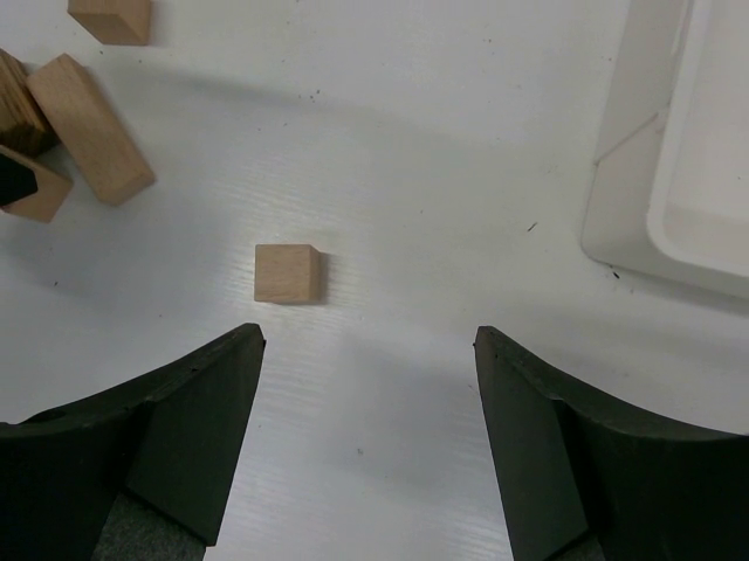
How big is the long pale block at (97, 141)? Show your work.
Real span ≈ 9.1 cm
Edges: (47, 64), (132, 195)
Span in the image = sqrt((132 - 47)^2 + (195 - 64)^2) = 156 px
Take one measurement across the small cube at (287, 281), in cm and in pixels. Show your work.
Real span ≈ 3.0 cm
Edges: (287, 244), (287, 303)
Span in the image = 303 - 244 = 59 px
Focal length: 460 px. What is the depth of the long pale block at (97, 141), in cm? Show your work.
Distance = focal length * real span / span in the image = 460 * 9.1 / 156 = 26.8 cm
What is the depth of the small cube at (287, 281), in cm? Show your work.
Distance = focal length * real span / span in the image = 460 * 3.0 / 59 = 23.4 cm
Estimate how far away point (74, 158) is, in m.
0.261
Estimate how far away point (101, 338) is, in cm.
26.5
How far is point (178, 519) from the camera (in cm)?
9.2
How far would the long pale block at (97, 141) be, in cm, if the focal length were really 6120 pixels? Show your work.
Distance = focal length * real span / span in the image = 6120 * 9.1 / 156 = 357.0 cm
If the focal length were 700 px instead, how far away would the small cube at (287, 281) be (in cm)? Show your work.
Distance = focal length * real span / span in the image = 700 * 3.0 / 59 = 35.6 cm
